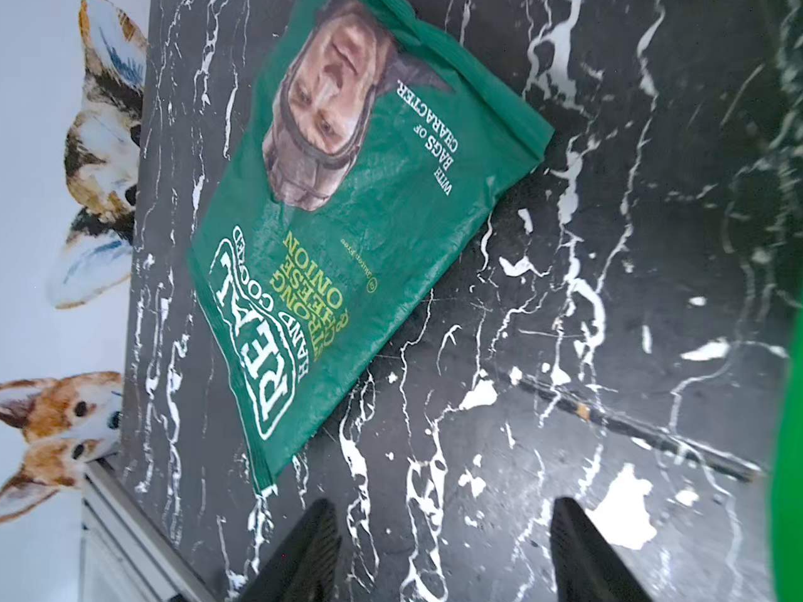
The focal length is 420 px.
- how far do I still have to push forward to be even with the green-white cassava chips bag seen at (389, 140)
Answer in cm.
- 15.8 cm
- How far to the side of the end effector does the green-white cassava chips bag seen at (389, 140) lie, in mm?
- Left by 30 mm
